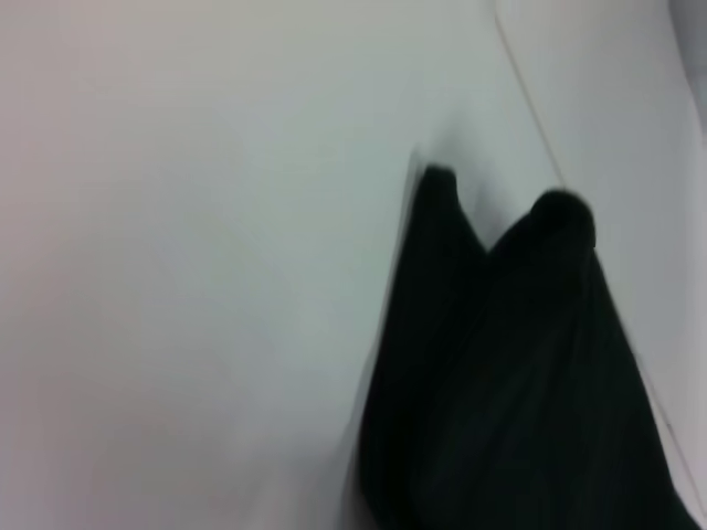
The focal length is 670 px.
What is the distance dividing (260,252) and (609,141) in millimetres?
413

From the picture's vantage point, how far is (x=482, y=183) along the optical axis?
1.027ft

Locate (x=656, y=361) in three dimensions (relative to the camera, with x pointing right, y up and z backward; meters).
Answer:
(0.255, -0.077, -0.558)

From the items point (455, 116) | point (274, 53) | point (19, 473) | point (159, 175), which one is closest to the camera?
point (19, 473)

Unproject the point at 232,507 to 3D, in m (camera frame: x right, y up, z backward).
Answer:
(-0.027, -0.058, -0.164)

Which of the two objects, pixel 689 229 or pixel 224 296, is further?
pixel 689 229

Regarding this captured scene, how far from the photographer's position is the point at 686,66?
36.35 inches

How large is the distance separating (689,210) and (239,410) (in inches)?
30.10

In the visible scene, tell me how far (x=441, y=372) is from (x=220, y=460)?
0.321ft

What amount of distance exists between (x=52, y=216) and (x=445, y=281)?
15.7 cm

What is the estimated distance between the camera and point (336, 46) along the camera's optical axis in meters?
0.226

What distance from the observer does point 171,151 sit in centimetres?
16.1

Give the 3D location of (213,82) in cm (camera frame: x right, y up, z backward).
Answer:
(-3.4, 4.9, -17.6)

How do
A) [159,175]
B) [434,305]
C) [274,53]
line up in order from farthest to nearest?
[434,305] > [274,53] > [159,175]

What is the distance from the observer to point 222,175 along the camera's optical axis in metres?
0.175

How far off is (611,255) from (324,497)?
1.180 ft

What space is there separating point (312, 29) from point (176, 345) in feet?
0.378

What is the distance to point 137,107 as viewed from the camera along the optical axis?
0.507 ft

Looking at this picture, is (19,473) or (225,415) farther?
(225,415)

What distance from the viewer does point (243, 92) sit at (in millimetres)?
185

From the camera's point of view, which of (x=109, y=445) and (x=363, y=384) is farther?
(x=363, y=384)

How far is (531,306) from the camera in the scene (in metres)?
0.257

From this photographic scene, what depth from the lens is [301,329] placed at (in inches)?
7.60
